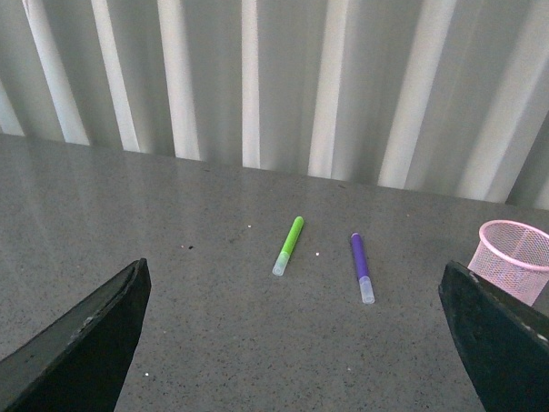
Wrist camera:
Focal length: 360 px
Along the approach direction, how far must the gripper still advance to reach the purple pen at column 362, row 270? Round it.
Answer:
about 12 inches
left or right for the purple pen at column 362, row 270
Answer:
right
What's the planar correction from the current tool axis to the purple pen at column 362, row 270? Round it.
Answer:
right by 5 inches, down by 11 inches
